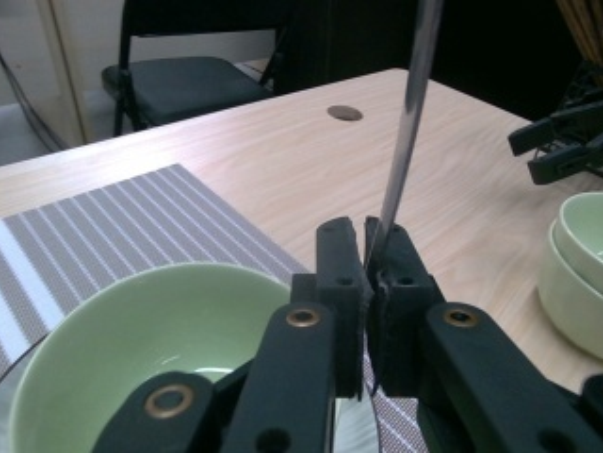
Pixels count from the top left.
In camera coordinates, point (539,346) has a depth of 28.5 centimetres.
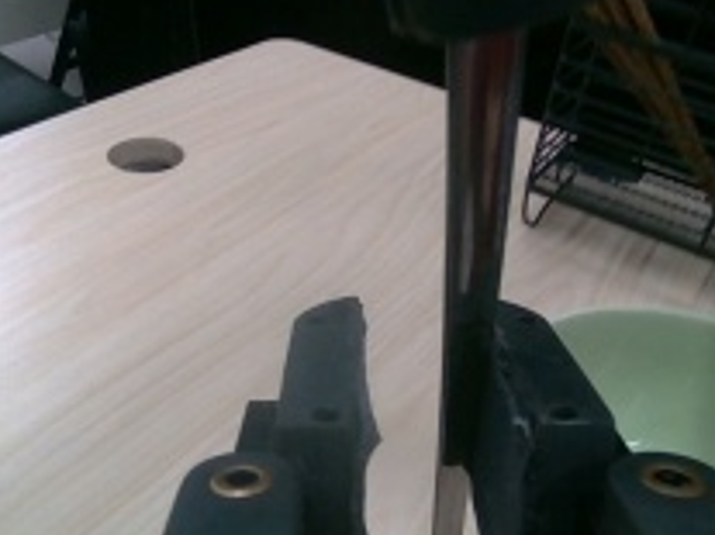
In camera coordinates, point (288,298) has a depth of 38.9 centimetres.
